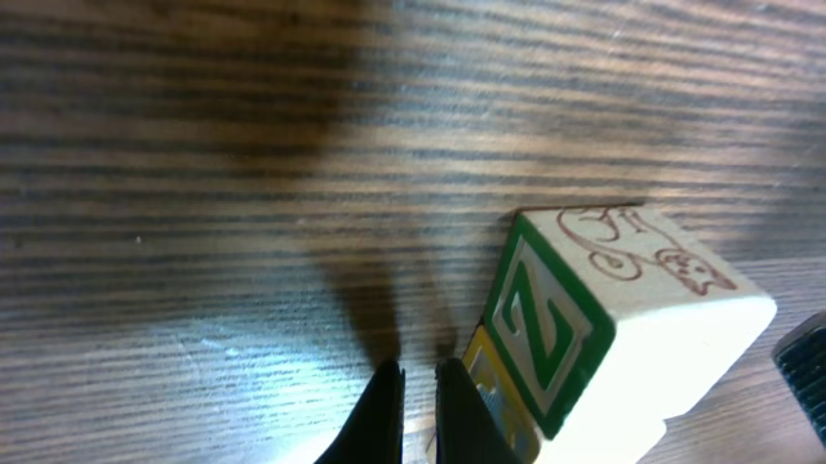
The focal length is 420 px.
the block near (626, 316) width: 1.8 inches
